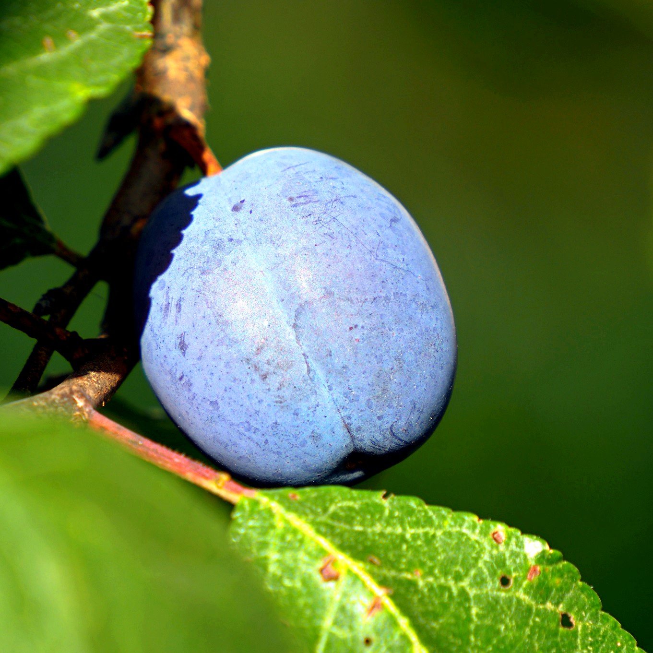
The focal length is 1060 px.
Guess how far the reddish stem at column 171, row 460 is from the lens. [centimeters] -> 11.0 centimeters
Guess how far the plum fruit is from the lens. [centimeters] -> 11.5 centimeters
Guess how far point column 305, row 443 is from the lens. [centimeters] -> 11.7 centimeters
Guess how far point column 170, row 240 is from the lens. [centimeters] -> 12.2 centimeters
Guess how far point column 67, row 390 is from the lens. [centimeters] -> 11.0 centimeters
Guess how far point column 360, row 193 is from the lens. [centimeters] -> 12.4 centimeters
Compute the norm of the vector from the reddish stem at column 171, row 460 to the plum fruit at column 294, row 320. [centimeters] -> 2.0 centimeters
